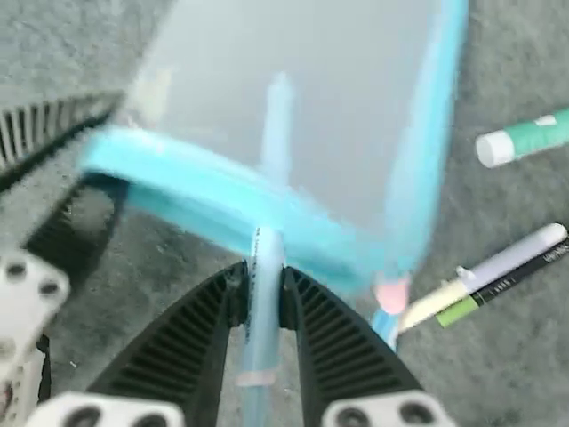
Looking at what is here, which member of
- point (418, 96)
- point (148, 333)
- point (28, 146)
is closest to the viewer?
point (148, 333)

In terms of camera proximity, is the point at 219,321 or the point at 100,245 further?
the point at 100,245

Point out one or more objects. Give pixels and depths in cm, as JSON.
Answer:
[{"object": "light blue pen", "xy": [260, 357], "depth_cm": 12.5}, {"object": "glue stick", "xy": [524, 137], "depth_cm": 23.2}]

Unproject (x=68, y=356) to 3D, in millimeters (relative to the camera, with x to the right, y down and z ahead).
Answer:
(-146, 92, 259)

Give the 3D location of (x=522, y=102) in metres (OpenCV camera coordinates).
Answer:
(0.141, -0.068, 0.248)

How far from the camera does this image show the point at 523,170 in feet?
0.828

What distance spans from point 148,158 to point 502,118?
0.702ft

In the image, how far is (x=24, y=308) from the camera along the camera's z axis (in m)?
0.114

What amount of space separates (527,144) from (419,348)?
0.143 metres

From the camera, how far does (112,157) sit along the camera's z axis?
0.453 ft

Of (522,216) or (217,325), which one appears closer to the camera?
(217,325)

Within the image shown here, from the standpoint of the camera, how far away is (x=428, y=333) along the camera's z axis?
0.264m

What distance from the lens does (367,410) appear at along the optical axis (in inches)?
2.95

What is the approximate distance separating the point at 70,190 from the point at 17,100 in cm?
14.9

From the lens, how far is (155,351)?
3.49 inches

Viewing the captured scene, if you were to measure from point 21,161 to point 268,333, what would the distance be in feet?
0.313

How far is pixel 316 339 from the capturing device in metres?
0.100

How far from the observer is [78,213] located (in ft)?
0.441
